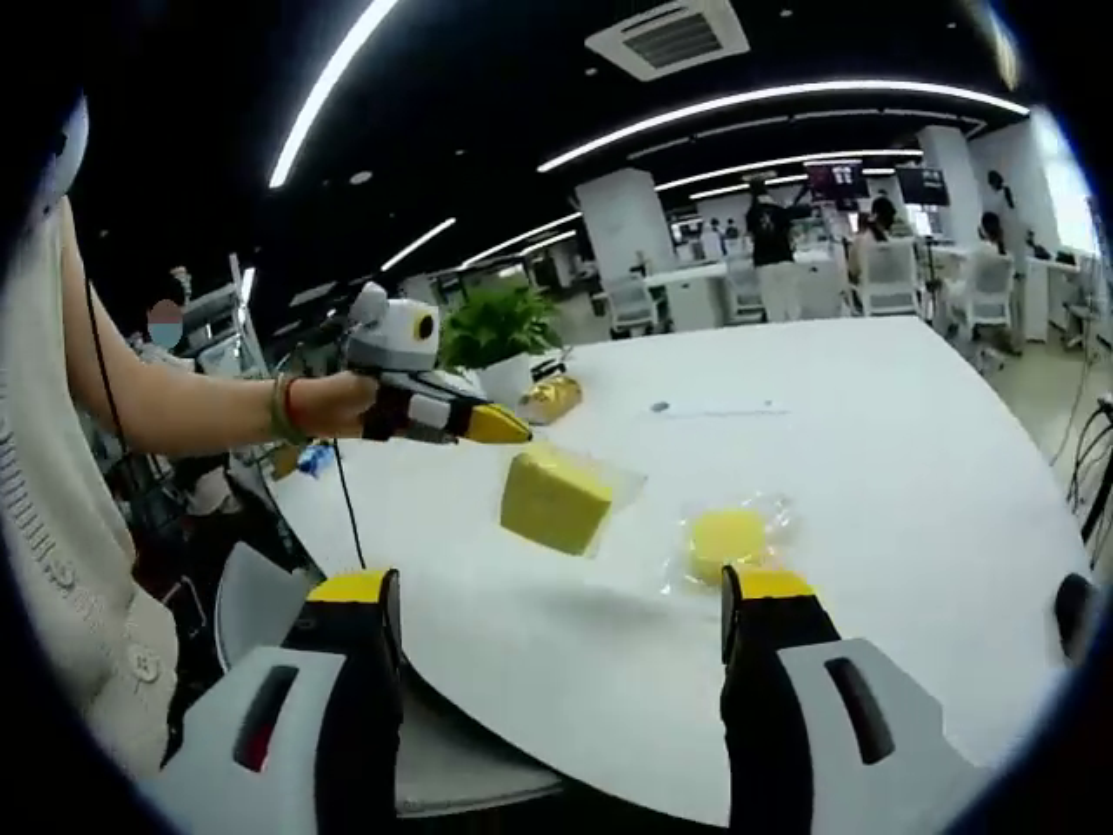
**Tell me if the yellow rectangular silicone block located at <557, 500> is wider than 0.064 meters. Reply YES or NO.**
YES

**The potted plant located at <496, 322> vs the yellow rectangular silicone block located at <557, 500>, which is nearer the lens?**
The yellow rectangular silicone block

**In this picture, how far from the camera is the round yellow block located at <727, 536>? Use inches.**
Around 11.7 inches

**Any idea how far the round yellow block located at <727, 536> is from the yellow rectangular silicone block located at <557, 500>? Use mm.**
Around 164 millimeters

